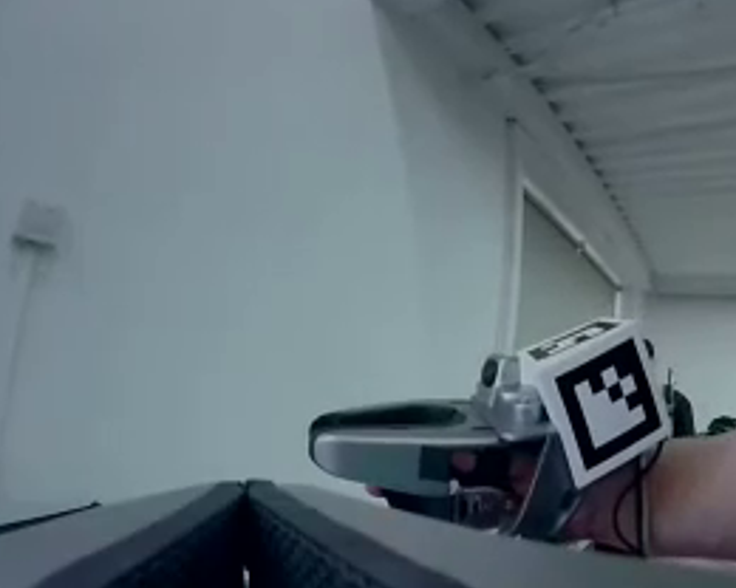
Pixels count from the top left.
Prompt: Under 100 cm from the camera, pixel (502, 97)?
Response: No

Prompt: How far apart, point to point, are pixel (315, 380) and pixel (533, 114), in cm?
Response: It's about 226.2 cm.

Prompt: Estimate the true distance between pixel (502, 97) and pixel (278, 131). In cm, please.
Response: Around 175.5 cm.

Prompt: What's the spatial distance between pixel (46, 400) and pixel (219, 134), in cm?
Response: Estimated: 74.7 cm.

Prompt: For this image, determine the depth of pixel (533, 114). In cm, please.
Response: Its depth is about 260.7 cm.

